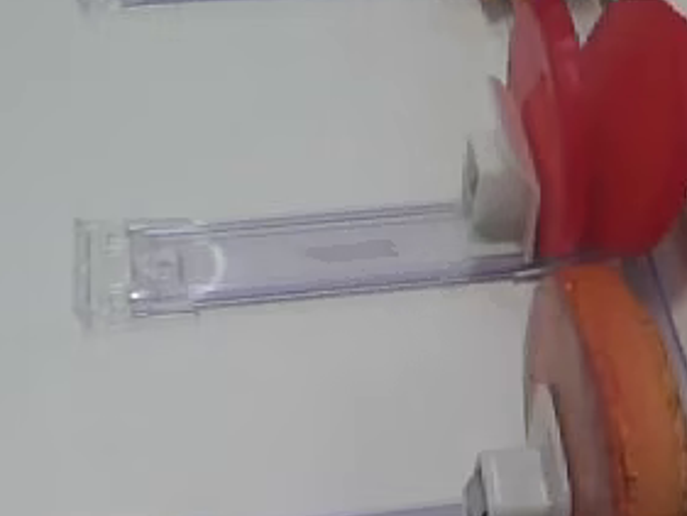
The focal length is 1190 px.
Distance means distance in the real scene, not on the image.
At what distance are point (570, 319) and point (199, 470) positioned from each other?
0.432 ft

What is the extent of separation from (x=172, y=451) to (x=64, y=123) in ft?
0.462

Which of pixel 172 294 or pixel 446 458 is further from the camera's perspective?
pixel 172 294

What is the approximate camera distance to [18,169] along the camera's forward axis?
16.72 inches

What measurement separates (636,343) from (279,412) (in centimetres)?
13.6

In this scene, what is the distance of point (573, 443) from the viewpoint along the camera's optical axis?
0.279 m

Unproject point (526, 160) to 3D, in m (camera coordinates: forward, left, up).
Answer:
(0.360, -0.055, 0.030)

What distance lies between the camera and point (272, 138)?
0.434 m

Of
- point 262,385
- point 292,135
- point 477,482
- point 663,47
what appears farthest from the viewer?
point 292,135

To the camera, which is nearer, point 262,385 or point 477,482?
point 477,482

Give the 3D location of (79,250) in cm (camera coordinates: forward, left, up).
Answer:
(40.3, 8.5, 0.2)

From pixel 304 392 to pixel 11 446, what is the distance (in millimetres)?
85

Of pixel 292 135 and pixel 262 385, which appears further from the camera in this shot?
pixel 292 135

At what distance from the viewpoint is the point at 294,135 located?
0.434 m

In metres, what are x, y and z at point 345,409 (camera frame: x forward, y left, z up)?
(0.364, -0.001, -0.046)

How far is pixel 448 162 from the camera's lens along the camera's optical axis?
0.425 metres

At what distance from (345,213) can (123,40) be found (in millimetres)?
119

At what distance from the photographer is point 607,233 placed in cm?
35.8

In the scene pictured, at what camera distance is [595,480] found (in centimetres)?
26.2

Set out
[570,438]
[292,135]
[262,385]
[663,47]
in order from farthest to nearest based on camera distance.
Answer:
[292,135]
[262,385]
[663,47]
[570,438]

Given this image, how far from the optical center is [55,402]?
0.367 m

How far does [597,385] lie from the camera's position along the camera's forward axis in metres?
0.258

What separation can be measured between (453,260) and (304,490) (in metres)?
0.096
